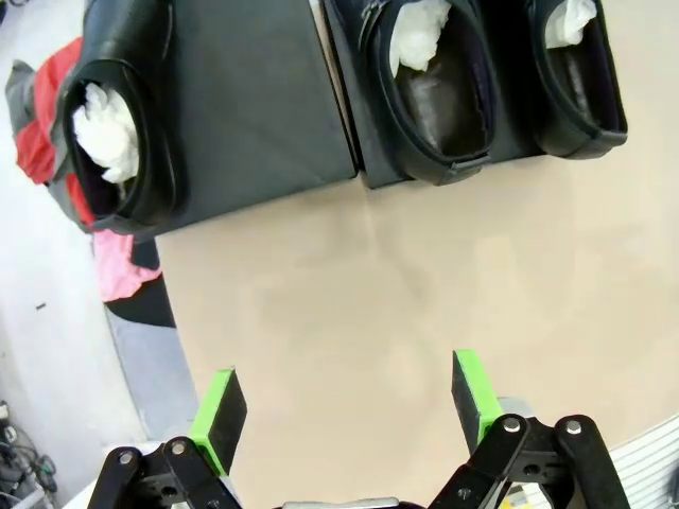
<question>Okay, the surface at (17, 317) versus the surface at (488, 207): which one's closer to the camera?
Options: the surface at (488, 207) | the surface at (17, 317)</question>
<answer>the surface at (488, 207)</answer>
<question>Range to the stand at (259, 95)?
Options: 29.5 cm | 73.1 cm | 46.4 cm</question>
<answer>29.5 cm</answer>
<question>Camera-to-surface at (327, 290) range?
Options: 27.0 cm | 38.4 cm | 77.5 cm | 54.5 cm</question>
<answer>38.4 cm</answer>
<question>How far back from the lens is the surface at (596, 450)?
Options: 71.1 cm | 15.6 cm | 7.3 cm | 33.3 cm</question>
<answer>7.3 cm</answer>
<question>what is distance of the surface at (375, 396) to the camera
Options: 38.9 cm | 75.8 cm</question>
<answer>38.9 cm</answer>
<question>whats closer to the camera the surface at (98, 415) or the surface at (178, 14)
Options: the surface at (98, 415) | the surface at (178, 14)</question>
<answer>the surface at (178, 14)</answer>
